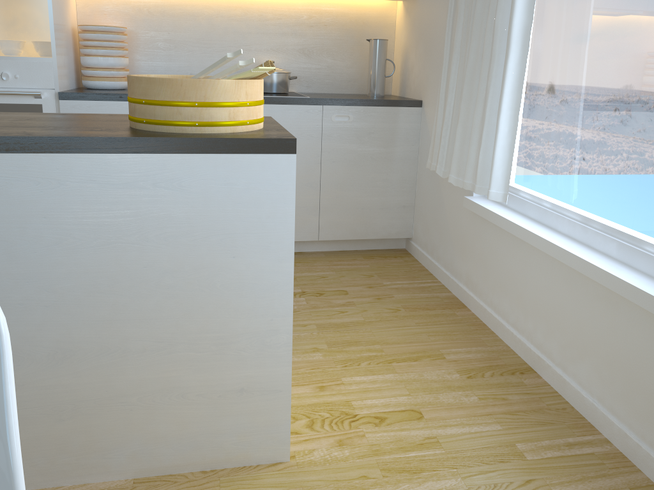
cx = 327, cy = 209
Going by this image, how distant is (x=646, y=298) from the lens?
1589 mm

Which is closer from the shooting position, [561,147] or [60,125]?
[60,125]

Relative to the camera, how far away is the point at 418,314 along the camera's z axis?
2.69 m

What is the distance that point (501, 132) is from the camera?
7.49ft

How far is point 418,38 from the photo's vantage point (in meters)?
3.38

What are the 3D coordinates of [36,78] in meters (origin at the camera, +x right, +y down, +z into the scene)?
(-1.50, -0.67, 2.91)

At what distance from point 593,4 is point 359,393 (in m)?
1.61

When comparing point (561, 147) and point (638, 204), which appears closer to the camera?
point (638, 204)

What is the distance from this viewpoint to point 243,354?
1.54m

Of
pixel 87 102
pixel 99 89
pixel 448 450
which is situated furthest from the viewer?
pixel 99 89

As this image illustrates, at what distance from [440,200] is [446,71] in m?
0.70

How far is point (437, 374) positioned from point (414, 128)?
5.42 feet

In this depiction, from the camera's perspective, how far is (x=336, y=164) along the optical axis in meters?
3.33

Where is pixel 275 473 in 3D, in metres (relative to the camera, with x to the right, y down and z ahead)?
(-0.15, 0.75, 1.61)

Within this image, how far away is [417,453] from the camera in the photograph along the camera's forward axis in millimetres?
1711

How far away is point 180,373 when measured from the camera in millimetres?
1521

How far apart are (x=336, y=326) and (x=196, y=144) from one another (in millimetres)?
1381

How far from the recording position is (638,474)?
1658mm

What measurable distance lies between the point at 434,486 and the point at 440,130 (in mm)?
1803

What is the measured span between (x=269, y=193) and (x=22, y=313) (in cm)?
68

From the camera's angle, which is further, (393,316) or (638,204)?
(393,316)

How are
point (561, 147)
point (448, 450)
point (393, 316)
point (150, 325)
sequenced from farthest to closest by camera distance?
point (393, 316)
point (561, 147)
point (448, 450)
point (150, 325)

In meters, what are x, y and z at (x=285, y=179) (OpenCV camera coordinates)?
(-0.11, -0.08, 1.45)
